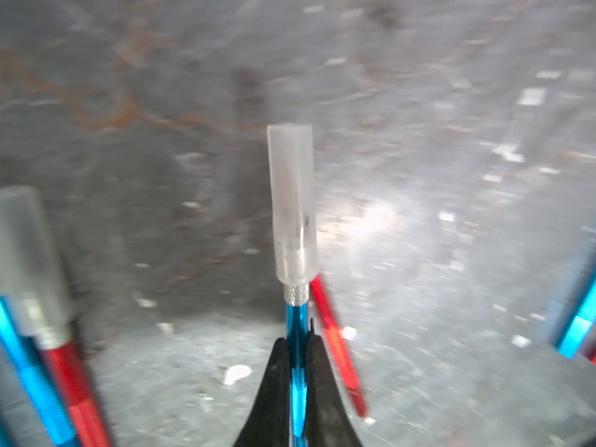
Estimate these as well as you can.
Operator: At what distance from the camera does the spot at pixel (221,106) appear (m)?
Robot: 0.069
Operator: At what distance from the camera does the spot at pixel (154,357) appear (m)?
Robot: 0.101
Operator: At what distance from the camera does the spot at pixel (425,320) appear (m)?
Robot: 0.122
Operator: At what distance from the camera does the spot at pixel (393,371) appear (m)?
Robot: 0.134
